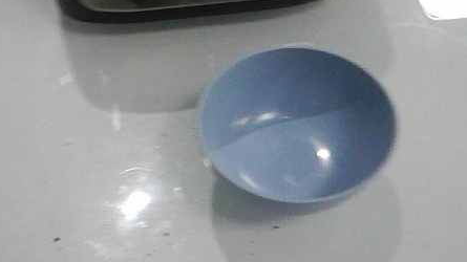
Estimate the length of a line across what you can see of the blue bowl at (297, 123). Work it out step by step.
True size ≈ 13.2 cm
Opposite edges: (199, 125), (396, 125)
Size in the image = 396 − 199 = 197 px
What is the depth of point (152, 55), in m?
0.470
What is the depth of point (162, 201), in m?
0.386
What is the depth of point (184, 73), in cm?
45.6
